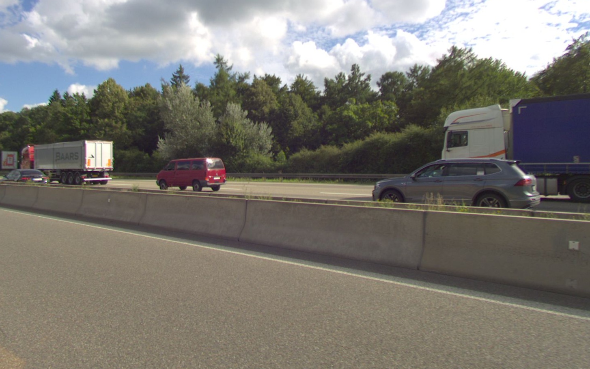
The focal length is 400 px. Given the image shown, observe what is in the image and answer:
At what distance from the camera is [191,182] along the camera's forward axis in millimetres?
23031

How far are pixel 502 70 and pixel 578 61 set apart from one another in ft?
43.2

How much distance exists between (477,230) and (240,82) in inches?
2595

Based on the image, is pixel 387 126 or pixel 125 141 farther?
pixel 125 141

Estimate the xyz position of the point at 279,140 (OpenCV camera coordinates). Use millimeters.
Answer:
(-2262, -6153, 57472)

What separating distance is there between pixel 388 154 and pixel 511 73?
28946 mm

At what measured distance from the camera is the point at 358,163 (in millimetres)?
38353

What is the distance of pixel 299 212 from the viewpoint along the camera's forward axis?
23.9 ft

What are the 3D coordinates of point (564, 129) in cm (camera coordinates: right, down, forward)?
(1029, -207, 1647)

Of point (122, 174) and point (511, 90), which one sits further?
point (122, 174)

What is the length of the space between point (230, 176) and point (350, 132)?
40.4 meters

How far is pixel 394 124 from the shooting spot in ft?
189

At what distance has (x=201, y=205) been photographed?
350 inches

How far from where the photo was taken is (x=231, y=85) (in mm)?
69717

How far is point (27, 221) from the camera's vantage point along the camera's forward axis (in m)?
11.2

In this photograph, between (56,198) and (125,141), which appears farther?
(125,141)

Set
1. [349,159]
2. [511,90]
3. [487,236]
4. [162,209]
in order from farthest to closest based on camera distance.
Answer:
[511,90]
[349,159]
[162,209]
[487,236]

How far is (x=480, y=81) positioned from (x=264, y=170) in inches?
1212

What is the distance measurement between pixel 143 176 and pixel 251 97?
21026 millimetres

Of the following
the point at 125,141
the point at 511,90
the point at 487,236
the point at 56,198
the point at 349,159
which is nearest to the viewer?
the point at 487,236

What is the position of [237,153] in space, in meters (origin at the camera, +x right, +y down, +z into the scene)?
(-6.98, -3.63, 48.68)

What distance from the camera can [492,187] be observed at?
11.5 m

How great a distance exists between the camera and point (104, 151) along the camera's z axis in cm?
3253
